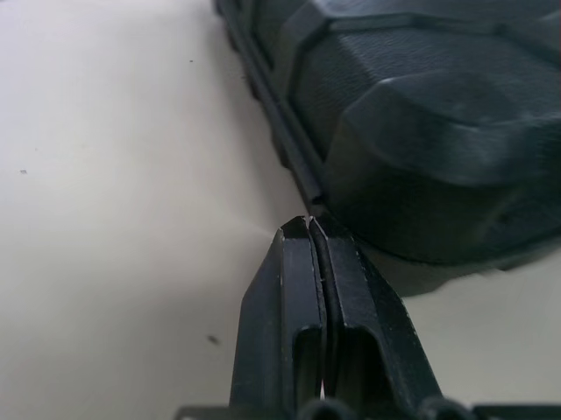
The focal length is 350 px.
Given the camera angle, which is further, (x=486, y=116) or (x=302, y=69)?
(x=302, y=69)

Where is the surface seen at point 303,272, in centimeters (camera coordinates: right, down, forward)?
(0.5, 1.2, 6.6)

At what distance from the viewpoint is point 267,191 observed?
0.125 m

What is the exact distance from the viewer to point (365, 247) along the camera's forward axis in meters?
0.087

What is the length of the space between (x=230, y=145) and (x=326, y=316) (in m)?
0.092

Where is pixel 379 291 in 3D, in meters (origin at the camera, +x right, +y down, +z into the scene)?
(0.019, 0.015, 0.065)

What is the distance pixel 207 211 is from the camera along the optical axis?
116 millimetres

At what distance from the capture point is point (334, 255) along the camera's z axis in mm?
70

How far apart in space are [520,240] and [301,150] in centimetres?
6.6

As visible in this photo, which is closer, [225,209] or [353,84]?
[353,84]

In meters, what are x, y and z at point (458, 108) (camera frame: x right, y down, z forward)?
(0.035, -0.020, 0.067)

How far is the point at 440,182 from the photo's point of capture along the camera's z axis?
6.5 centimetres

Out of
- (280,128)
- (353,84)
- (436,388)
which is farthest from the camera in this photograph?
(280,128)

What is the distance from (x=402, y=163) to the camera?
66mm

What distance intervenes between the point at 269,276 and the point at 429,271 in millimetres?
45

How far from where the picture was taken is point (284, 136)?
0.113m

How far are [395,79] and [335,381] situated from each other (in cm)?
6.2

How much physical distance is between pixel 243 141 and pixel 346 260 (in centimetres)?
8.5

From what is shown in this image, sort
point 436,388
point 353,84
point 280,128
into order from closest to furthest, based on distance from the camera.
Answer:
1. point 436,388
2. point 353,84
3. point 280,128

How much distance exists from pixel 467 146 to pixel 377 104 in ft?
0.063

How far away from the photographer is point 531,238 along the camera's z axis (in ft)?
0.301

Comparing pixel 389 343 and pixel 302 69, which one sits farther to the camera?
pixel 302 69

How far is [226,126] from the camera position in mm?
145
